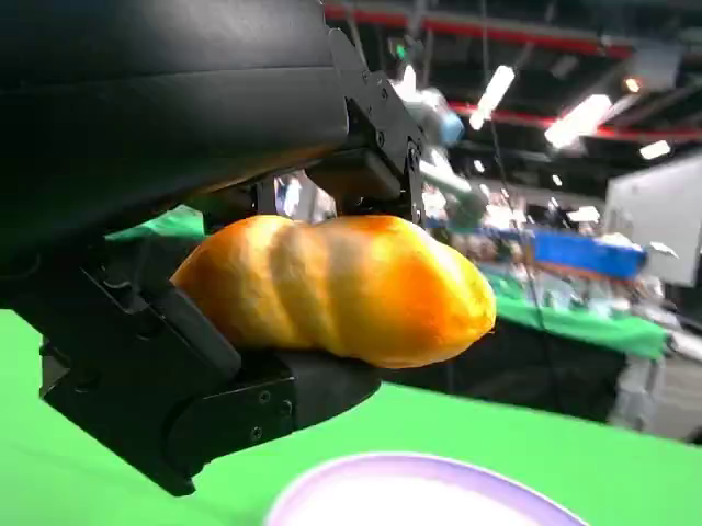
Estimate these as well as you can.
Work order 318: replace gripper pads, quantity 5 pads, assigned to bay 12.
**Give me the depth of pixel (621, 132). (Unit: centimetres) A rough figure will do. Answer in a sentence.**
Relative to the camera, pixel (621, 132) sits at a depth of 493 centimeters.

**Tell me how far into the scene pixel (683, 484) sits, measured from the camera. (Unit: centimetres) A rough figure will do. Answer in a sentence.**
The distance between the lens and pixel (683, 484) is 39 centimeters.

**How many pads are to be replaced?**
5 pads

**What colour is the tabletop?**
The tabletop is bright green.

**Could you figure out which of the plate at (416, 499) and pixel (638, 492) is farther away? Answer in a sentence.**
Of the plate at (416, 499) and pixel (638, 492), the more remote from the camera is pixel (638, 492).

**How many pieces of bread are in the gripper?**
Just one.

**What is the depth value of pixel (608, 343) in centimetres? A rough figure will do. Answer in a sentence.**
Along the camera's viewing axis, pixel (608, 343) is 84 centimeters out.

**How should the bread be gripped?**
Hold it gently but securely so that it isn't crushed or dropped.

